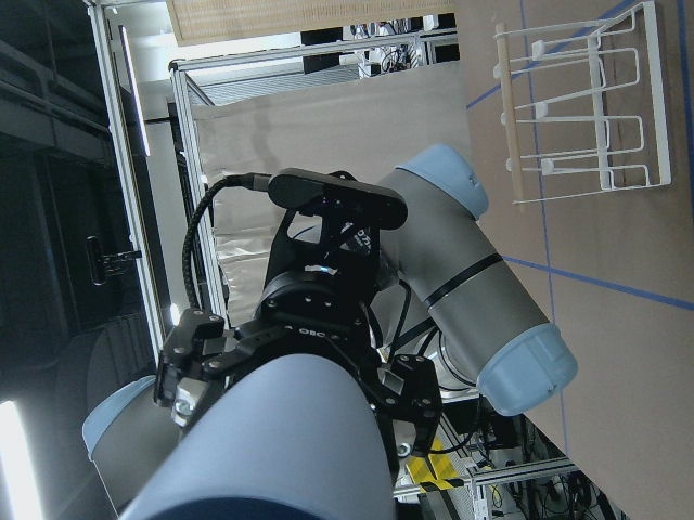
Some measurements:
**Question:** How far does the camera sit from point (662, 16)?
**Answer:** 60.0cm

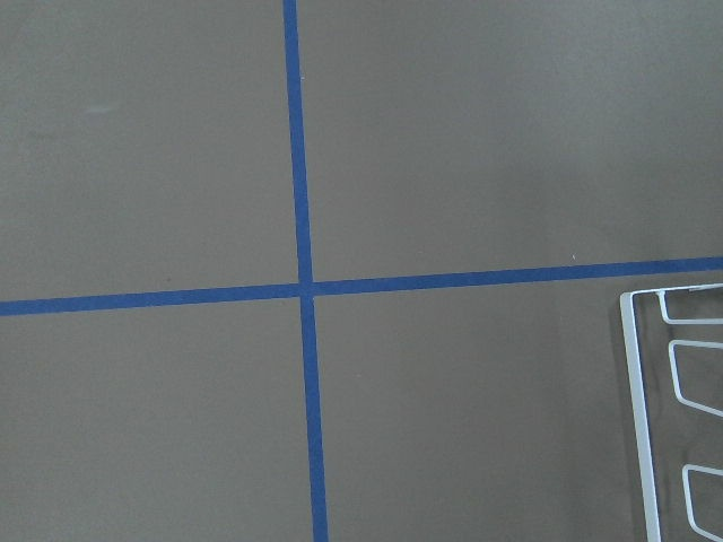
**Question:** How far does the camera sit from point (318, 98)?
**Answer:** 39.8cm

